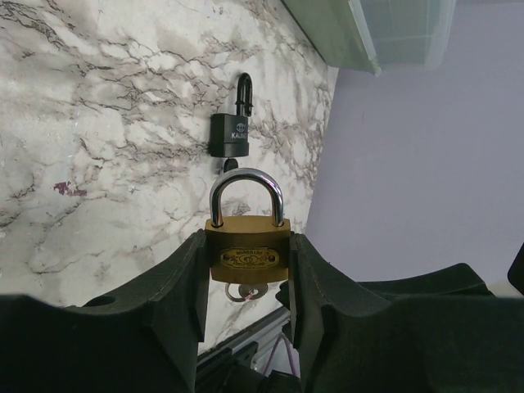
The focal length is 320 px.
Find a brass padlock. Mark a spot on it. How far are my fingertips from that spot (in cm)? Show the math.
Where the fingertips would meet: at (250, 241), depth ≈ 14.9 cm
Brass padlock: at (248, 246), depth ≈ 13.6 cm
Forward = object depth − fingertip depth = 13.6 − 14.9 = -1.3 cm
Right of the fingertips ≈ 0.0 cm
Down from the fingertips ≈ 0.0 cm
Straight-line distance = √(forward² + right² + down²) = √((-1.3)² + 0.0² + 0.0²) = 1.3 cm
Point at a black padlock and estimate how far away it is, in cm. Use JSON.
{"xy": [228, 142], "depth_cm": 35.9}
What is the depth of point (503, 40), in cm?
64.7
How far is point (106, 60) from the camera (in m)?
0.237
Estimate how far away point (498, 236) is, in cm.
62.8
